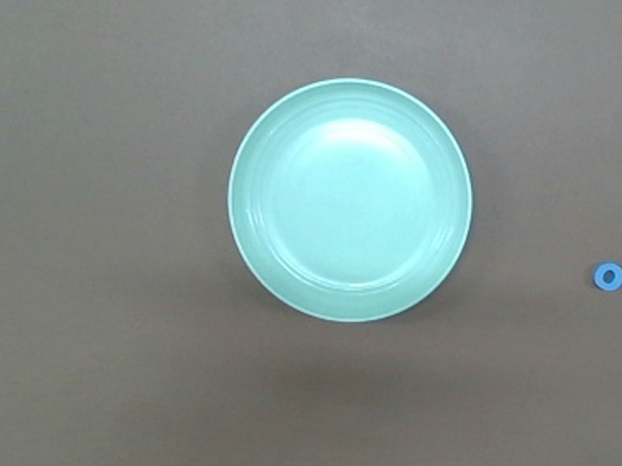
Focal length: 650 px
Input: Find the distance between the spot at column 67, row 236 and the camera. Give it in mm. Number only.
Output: 577
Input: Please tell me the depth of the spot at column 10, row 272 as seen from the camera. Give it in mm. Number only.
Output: 587
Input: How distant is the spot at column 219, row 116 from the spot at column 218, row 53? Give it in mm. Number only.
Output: 51
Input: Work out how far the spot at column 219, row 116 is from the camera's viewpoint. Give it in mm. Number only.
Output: 550
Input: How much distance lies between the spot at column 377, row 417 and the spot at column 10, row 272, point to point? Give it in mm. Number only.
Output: 342
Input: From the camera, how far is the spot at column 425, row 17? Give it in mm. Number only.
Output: 520
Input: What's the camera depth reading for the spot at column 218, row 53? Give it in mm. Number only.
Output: 543
